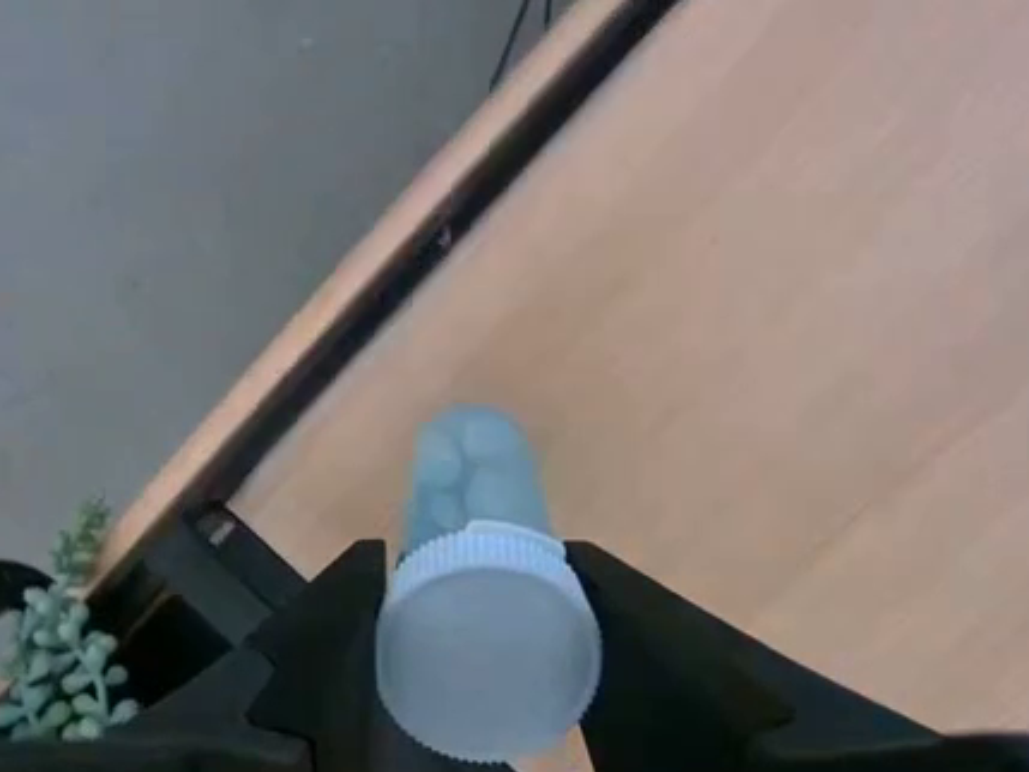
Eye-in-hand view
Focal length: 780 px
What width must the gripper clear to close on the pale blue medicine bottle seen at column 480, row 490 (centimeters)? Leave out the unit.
2.1
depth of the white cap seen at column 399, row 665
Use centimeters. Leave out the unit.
8.4
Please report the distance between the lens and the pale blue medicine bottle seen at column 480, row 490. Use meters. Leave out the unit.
0.119
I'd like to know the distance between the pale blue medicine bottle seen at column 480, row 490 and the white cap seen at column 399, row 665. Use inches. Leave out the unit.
1.6
